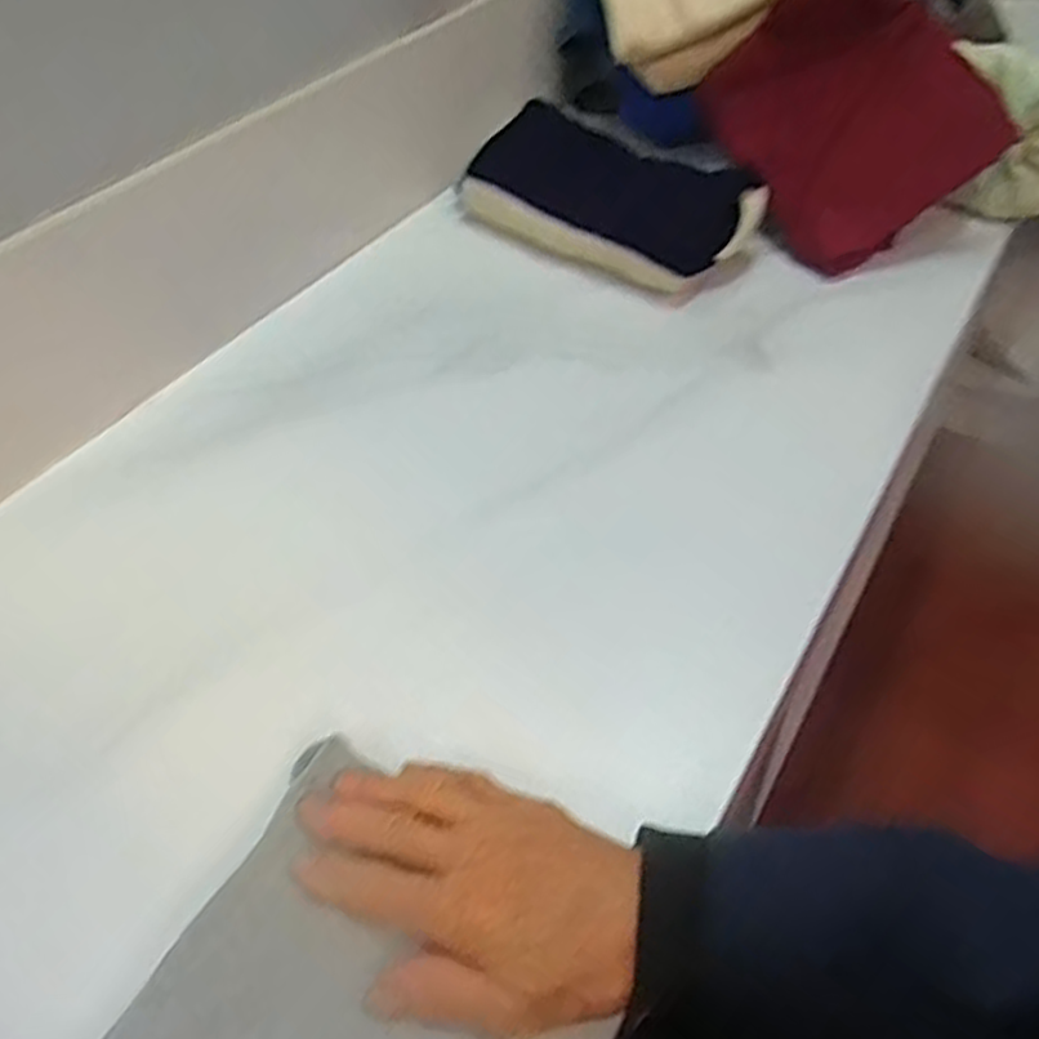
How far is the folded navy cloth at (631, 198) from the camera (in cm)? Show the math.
Endpoints: (476, 152), (747, 248)
True span: about 25.1 cm
Span in the image = sqrt((747 - 476)^2 + (248 - 152)^2) = 288 px
Focal length: about 900 px
Distance = focal length * true span / span in the image = 900 * 25.1 / 288 = 78.4 cm
